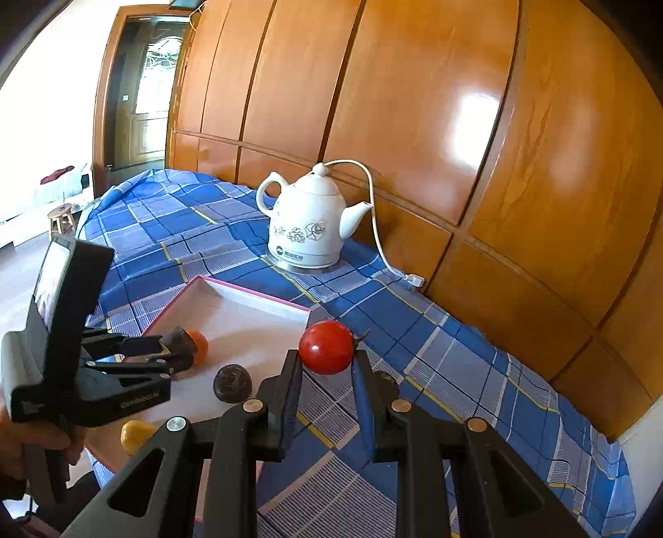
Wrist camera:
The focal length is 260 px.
Of the spot at <204, 225> and the spot at <393, 479>, the more distant from the viewpoint is the spot at <204, 225>.
Checking the spot at <173, 138> against the spot at <284, 226>, the one with less depth is the spot at <284, 226>.
The spot at <317, 413> lies at roughly 27.0 cm from the camera.
The estimated depth of the spot at <363, 221> from the camera is 58.4 cm.
Taking depth into account, the spot at <243, 209> and the spot at <204, 225> are 15.2 cm apart.
The distance from the camera to the spot at <243, 209> is 67.2 cm.
